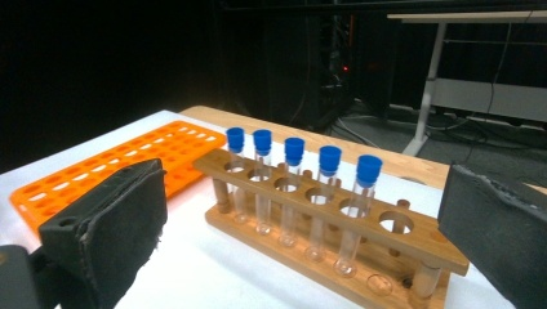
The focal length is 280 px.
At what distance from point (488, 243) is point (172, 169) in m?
0.333

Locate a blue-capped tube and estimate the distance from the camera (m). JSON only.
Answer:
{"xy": [360, 213], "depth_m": 0.205}

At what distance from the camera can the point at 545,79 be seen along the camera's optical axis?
4.845 ft

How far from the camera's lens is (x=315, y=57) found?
155.5cm

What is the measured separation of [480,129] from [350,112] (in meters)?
0.844

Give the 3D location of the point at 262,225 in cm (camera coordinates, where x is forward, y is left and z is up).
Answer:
(28.7, 1.1, -7.4)

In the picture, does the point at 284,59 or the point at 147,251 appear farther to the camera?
the point at 284,59

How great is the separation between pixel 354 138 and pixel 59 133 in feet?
5.027

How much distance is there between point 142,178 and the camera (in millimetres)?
78

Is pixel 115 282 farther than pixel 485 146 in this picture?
No

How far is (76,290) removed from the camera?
0.060 metres

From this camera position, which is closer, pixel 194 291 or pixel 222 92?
pixel 194 291

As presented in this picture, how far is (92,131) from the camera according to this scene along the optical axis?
45.64 inches

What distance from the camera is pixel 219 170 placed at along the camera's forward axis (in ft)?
0.878

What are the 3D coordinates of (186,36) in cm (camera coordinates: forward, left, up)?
(145.8, 45.1, 61.3)

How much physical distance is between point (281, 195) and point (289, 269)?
0.282 feet

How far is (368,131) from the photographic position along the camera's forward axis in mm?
1882

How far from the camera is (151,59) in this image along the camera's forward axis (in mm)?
1319
